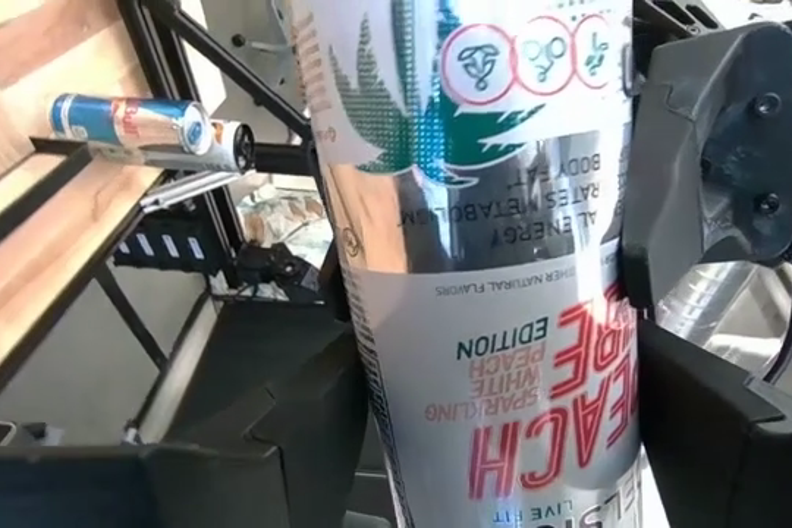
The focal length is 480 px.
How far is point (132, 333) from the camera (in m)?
1.89
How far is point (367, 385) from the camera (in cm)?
8.8
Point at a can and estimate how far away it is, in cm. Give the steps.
Position in the image: (125, 122)
Endpoints: (129, 147), (133, 98)
Apparent size = sqrt((133 - 129)^2 + (147 - 98)^2) = 49 px
Real size: about 4.6 cm
Depth = focal length * real size / apparent size = 480 * 4.6 / 49 = 45.1 cm
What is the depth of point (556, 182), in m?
0.07
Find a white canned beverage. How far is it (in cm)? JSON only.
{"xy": [467, 96], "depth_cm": 6.3}
